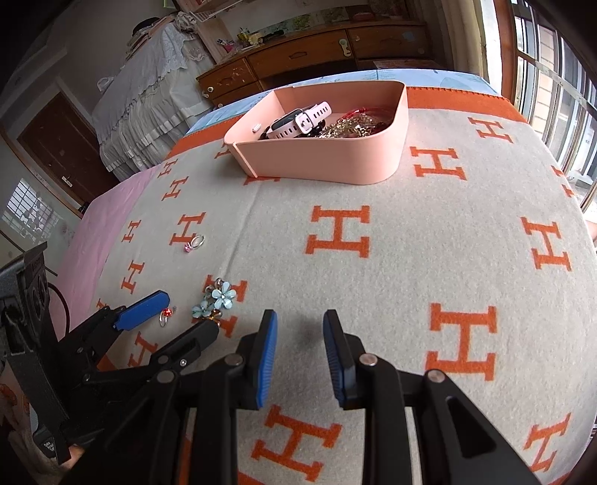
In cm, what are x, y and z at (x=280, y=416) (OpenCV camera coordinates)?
(-1.2, 9.6, 11.3)

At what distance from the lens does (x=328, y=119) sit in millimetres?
242

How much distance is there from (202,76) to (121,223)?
0.881m

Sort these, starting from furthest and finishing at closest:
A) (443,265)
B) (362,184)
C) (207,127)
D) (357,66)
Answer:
(357,66), (207,127), (362,184), (443,265)

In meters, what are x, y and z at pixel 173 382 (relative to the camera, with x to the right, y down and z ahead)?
(-0.043, 0.043, 0.061)

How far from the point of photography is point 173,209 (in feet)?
0.882

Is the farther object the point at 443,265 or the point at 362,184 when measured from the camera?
the point at 362,184

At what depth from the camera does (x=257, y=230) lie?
0.190 meters

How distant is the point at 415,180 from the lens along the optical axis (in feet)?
0.520

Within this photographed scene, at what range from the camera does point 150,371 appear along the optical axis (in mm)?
96

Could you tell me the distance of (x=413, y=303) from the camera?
119 millimetres

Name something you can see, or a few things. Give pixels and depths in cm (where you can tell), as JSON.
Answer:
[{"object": "watch", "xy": [298, 121], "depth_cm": 18.4}, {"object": "pink sheet", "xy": [97, 238]}]

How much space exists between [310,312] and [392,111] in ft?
0.721

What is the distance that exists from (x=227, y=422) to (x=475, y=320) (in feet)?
0.433

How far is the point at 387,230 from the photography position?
148 mm

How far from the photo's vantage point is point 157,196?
1.046ft

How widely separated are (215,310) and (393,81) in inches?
10.78

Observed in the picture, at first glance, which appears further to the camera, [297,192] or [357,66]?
[357,66]
